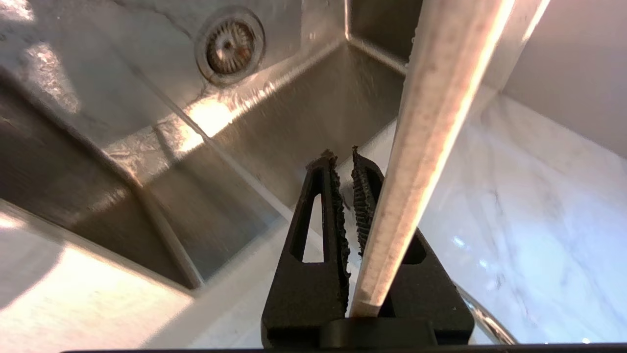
Operator: How much further from the camera does the point at (246,104) appear to be than the point at (491,300) in centimeters?
Robot: 9.1 cm.
Operator: Find the depth of the point at (268,66). I need it in centimeters.
Robot: 53.1 cm.
Operator: Which is more close to camera, the point at (512,42) or the point at (156,240)?
Robot: The point at (156,240).
Operator: What distance separates the point at (268,66) from the point at (156,240) in centimeters?
Robot: 32.3 cm.
Operator: How much distance separates the camera from the point at (316,139) in centimeters?
Robot: 51.4 cm.
Operator: What's the depth to the point at (606,80) in centimeters?
Robot: 51.0 cm.
